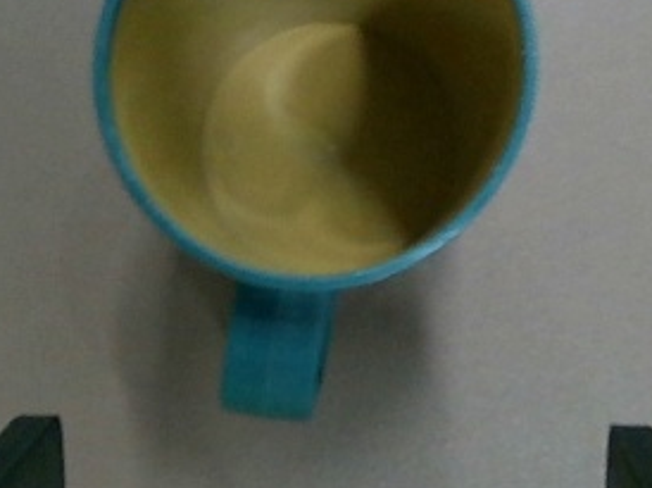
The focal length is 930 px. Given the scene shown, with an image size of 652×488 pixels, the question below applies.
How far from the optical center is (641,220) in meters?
0.257

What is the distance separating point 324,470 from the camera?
0.254 m

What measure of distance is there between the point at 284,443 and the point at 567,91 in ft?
0.412

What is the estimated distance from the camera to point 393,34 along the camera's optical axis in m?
0.256

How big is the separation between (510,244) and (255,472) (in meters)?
0.092

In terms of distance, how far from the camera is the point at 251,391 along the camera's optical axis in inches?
6.92

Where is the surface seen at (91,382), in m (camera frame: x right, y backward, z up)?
(-0.062, -0.257, -0.036)

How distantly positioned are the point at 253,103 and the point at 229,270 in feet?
0.341

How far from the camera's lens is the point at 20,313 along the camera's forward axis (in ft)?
0.848

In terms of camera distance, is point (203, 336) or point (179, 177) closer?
point (179, 177)

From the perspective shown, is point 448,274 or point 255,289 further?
point 448,274

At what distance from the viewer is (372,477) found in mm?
253

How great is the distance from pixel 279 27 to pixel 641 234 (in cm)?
11.8

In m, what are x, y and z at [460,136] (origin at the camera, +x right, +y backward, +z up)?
(0.037, -0.249, 0.029)

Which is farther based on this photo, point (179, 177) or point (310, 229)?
point (310, 229)

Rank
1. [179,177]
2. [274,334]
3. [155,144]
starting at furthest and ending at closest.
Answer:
[179,177] → [155,144] → [274,334]

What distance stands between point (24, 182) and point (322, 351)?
0.121 meters

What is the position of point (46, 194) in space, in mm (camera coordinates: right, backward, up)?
(-77, -261, 14)

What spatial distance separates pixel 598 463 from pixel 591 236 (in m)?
0.061

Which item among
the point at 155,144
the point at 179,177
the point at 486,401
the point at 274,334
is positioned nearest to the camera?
the point at 274,334

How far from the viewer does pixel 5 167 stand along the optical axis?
261 millimetres

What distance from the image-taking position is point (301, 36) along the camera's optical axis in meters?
0.260

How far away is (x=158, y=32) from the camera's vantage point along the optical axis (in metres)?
0.198
